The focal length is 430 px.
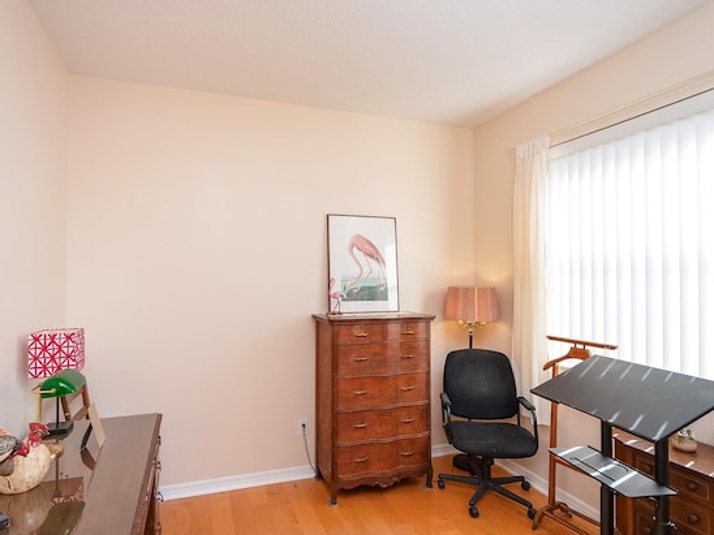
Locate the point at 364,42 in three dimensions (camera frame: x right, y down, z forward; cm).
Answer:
(4, -131, 253)

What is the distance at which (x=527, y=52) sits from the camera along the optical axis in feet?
8.56

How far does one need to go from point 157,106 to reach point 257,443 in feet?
8.48

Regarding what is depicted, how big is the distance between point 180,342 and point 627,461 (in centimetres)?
286

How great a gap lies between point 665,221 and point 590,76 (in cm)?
110

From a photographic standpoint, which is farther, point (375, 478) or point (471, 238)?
point (471, 238)

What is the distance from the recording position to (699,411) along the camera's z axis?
1.57 meters

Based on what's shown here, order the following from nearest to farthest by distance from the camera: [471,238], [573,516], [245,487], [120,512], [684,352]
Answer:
1. [120,512]
2. [684,352]
3. [573,516]
4. [245,487]
5. [471,238]

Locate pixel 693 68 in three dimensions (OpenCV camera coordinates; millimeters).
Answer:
(1746, -1033, 2194)

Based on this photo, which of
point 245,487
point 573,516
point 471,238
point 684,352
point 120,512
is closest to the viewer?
point 120,512

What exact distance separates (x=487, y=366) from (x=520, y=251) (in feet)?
3.07

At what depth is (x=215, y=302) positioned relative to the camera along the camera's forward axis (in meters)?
3.26

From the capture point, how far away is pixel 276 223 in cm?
342

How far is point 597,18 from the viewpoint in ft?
7.39

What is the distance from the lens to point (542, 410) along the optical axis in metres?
3.10

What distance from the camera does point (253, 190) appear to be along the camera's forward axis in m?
3.37

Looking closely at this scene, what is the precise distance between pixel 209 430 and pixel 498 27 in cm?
324

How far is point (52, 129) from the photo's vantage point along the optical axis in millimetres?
2634

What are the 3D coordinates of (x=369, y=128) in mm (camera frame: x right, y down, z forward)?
(109, -1184, 3695)

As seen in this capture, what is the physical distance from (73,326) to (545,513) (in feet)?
10.8

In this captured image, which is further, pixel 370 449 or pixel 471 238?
pixel 471 238

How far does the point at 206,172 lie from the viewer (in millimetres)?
3259

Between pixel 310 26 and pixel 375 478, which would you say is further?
pixel 375 478
